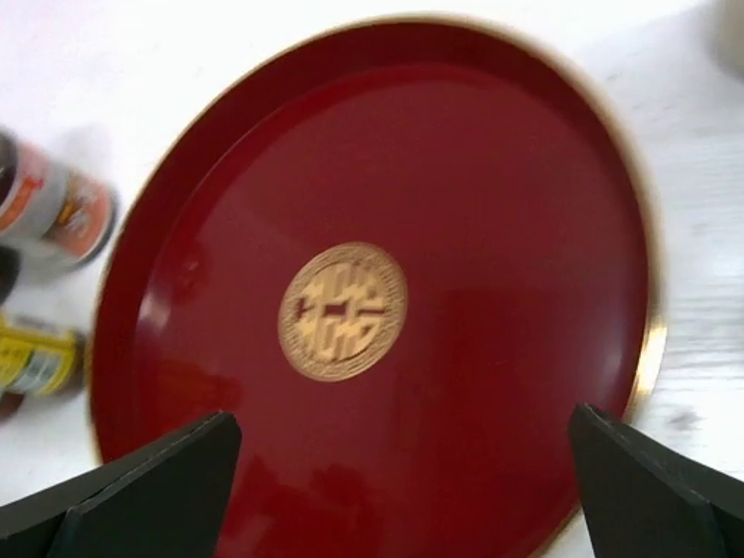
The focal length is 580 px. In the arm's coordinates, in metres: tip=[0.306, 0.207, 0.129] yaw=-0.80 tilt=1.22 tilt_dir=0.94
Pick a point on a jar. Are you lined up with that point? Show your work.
Jar: at (36, 194)
Going straight down, the gripper lands at: (514, 462)
Gap right in the image: about -0.260 m
Gap up in the image: about 0.162 m
Image right, in the arm's axes = (cos(yaw), sin(yaw)) = (cos(-0.80), sin(-0.80)) = (0.697, -0.717)
Image up, in the arm's axes = (-sin(yaw), cos(yaw)) = (0.717, 0.697)
Move = gap right * image right + gap up * image up = -0.260 * (0.697, -0.717) + 0.162 * (0.717, 0.697) = (-0.065, 0.299) m
Goal = tip + move = (0.306, 0.207) + (-0.065, 0.299) = (0.241, 0.506) m
Length of the move = sqrt((-0.065)^2 + 0.299^2) = 0.306 m
Lined up (within 0.02 m)? 0.306 >= 0.02, so no
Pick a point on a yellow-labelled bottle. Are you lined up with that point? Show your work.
Yellow-labelled bottle: at (6, 363)
Going straight down, the gripper lands at: (514, 462)
Gap right in the image: about -0.268 m
Gap up in the image: about 0.062 m
Image right, in the arm's axes = (cos(yaw), sin(yaw)) = (cos(-0.80), sin(-0.80)) = (0.697, -0.717)
Image up, in the arm's axes = (-sin(yaw), cos(yaw)) = (0.717, 0.697)
Move = gap right * image right + gap up * image up = -0.268 * (0.697, -0.717) + 0.062 * (0.717, 0.697) = (-0.142, 0.235) m
Goal = tip + move = (0.306, 0.207) + (-0.142, 0.235) = (0.164, 0.442) m
Length of the move = sqrt((-0.142)^2 + 0.235^2) = 0.275 m
Lined up (within 0.02 m)? 0.275 >= 0.02, so no
